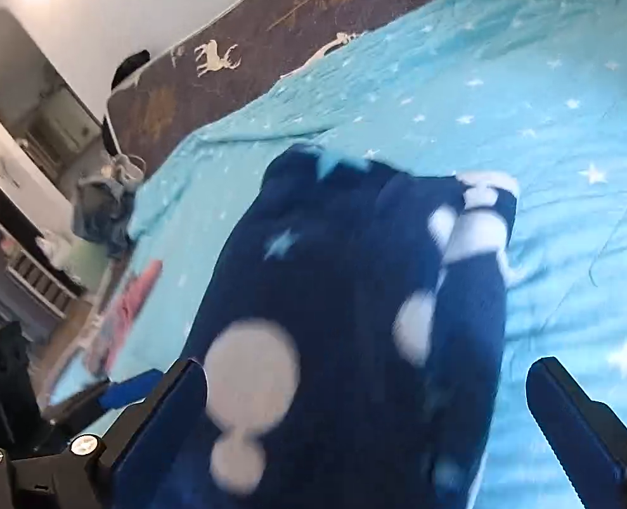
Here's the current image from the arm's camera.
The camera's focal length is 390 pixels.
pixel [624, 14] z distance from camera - 0.42 metres.
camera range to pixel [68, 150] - 3.28 metres.
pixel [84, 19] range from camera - 1.39 metres.
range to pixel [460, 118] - 0.41 metres.
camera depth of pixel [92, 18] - 1.38 metres.
